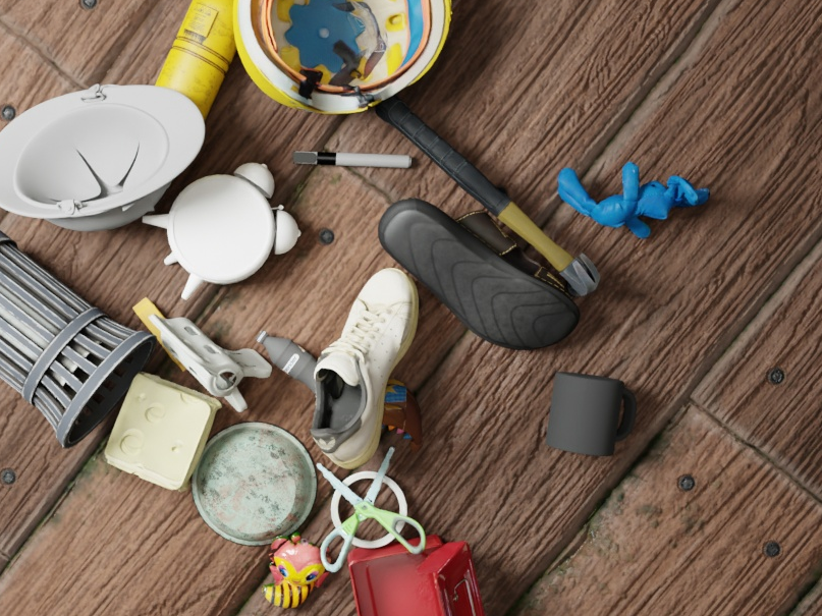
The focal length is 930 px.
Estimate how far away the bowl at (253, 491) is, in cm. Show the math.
Edges: (191, 483), (316, 483)
Real size ≈ 15.3 cm
Apparent size = 316 − 191 = 125 px
Depth = focal length × real size / apparent size = 930 × 15.3 / 125 = 113.8 cm
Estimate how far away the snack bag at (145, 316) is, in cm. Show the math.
Edges: (134, 304), (186, 369)
Real size ≈ 10.1 cm
Apparent size = √((186 − 134)² + (369 − 304)²) = 83 px
Depth = focal length × real size / apparent size = 930 × 10.1 / 83 = 113.2 cm
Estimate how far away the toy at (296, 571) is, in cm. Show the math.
Edges: (294, 534), (294, 608)
Real size ≈ 9.0 cm
Apparent size = 608 − 534 = 74 px
Depth = focal length × real size / apparent size = 930 × 9.0 / 74 = 113.1 cm
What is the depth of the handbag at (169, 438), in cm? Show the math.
Edges: (180, 385), (141, 479)
Real size ≈ 12.3 cm
Apparent size = √((180 − 141)² + (479 − 385)²) = 102 px
Depth = focal length × real size / apparent size = 930 × 12.3 / 102 = 112.1 cm
